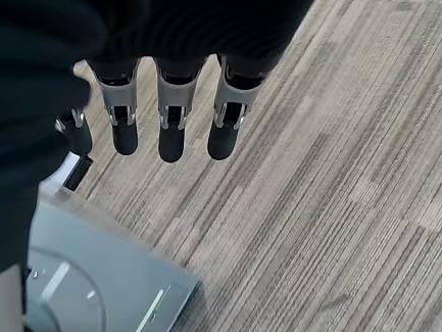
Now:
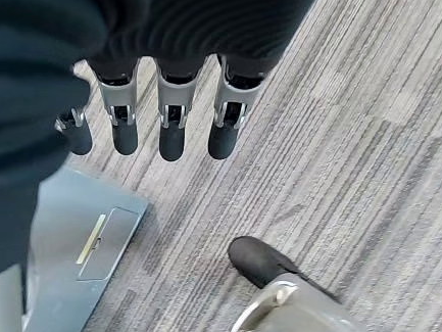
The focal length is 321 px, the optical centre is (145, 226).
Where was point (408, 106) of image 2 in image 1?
[440, 215]
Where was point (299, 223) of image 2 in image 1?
[346, 313]
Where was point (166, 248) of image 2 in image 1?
[214, 325]
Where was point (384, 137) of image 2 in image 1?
[420, 240]
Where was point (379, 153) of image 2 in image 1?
[417, 254]
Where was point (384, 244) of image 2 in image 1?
out of view
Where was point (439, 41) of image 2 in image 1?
out of view
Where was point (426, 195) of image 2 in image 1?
out of view
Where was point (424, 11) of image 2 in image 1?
out of view
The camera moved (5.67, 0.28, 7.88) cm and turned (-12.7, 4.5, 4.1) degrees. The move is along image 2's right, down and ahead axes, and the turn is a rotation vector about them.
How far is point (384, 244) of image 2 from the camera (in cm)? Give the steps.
Match in image 1: out of view, so can't triangulate
Depth by eye ~ 48.8 cm
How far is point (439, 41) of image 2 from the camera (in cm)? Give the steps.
Match in image 1: out of view, so can't triangulate
Depth by eye ~ 48.2 cm
